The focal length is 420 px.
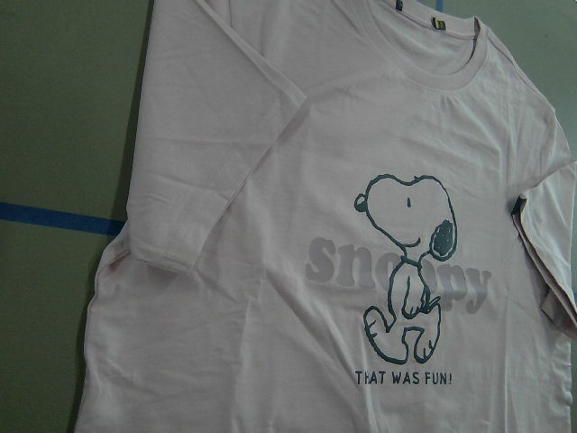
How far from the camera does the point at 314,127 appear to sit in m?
0.346

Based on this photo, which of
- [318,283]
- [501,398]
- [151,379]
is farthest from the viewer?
[501,398]

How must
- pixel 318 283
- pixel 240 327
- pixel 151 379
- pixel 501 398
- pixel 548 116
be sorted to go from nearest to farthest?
pixel 151 379 → pixel 240 327 → pixel 318 283 → pixel 501 398 → pixel 548 116

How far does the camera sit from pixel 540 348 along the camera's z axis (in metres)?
0.445

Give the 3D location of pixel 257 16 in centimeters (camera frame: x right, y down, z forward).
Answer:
(-2.5, -16.1, 33.4)

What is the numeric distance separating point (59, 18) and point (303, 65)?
0.179 meters

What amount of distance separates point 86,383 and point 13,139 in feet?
0.497

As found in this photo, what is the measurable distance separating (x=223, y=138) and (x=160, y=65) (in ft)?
0.214

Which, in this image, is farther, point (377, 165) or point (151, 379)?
point (377, 165)

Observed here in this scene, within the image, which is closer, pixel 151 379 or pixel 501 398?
pixel 151 379

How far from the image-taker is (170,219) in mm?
278

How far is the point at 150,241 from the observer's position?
267 millimetres

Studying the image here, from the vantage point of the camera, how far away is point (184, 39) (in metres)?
0.304

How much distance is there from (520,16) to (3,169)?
559 mm

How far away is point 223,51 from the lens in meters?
0.316

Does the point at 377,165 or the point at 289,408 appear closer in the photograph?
the point at 289,408

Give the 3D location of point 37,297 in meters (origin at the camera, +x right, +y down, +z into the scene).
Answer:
(-0.147, 0.046, 0.244)

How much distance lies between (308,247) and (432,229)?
13.5 cm

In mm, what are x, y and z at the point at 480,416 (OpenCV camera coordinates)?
(179, 185, 391)

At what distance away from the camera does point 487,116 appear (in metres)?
0.451

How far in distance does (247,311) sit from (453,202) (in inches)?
9.27

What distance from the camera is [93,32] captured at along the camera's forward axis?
0.905 feet

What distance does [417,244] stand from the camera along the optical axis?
0.383 metres
